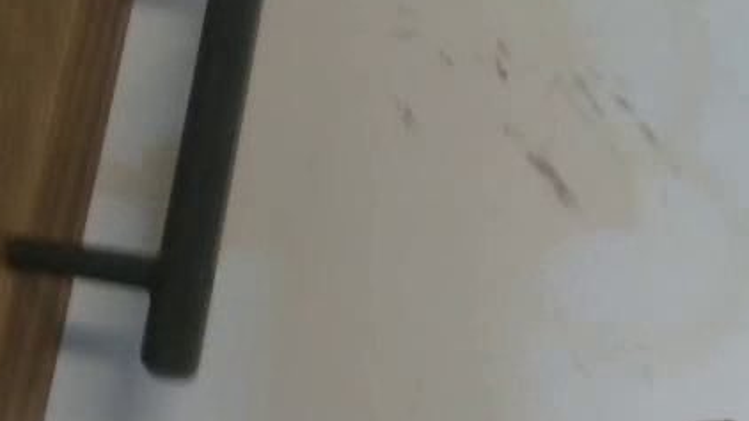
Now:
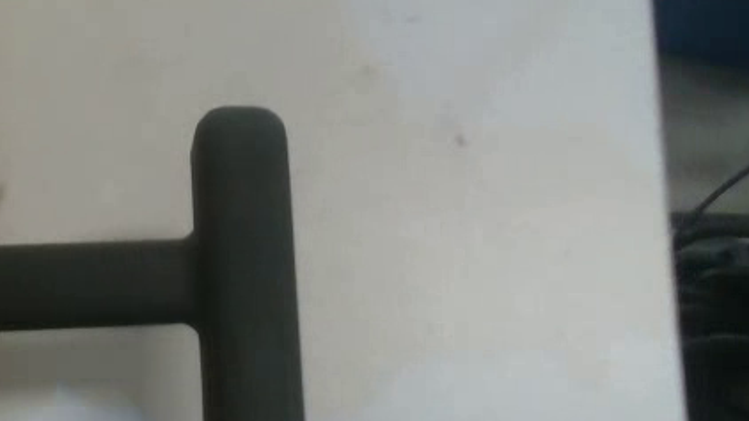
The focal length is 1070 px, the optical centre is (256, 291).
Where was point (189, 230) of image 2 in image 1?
out of view
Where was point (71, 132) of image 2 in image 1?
out of view
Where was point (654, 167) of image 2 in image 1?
out of view
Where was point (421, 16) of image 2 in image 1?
out of view
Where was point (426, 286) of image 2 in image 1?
out of view
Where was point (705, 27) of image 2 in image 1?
out of view
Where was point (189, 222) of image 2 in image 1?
out of view
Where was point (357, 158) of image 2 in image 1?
out of view
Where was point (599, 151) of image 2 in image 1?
out of view
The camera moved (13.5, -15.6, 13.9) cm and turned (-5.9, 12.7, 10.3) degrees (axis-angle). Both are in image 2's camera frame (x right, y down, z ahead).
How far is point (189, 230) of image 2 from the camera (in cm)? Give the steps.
In image 1: out of view, so can't triangulate
Depth by eye ≈ 23.7 cm
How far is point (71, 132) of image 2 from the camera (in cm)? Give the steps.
In image 1: out of view, so can't triangulate
Depth by eye ≈ 23.9 cm
